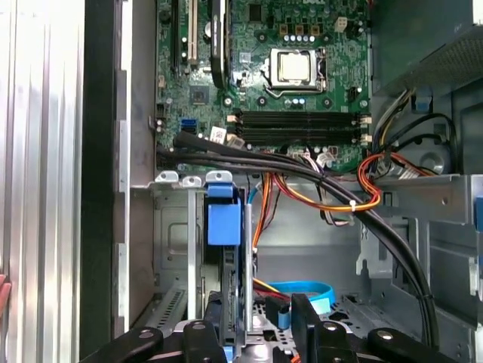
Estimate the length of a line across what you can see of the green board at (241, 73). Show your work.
Actual size ~ 24.3 cm
Opposite edges: (157, 73), (367, 73)
Size in pixels = 367 - 157 = 210 px
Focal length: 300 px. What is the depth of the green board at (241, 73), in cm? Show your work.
Distance = focal length * actual size / size in pixels = 300 * 24.3 / 210 = 34.7 cm
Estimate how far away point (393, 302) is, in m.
0.296
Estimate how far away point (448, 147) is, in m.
0.354
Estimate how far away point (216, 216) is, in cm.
19.4
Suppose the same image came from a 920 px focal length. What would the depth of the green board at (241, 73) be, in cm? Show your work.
Distance = focal length * actual size / size in pixels = 920 * 24.3 / 210 = 106.5 cm
